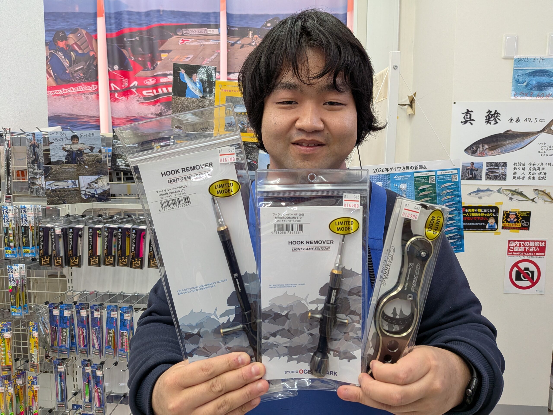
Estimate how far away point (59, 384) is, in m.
1.167
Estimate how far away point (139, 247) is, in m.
1.069
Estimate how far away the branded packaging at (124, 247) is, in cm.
112.0
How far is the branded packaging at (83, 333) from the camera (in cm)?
115.2
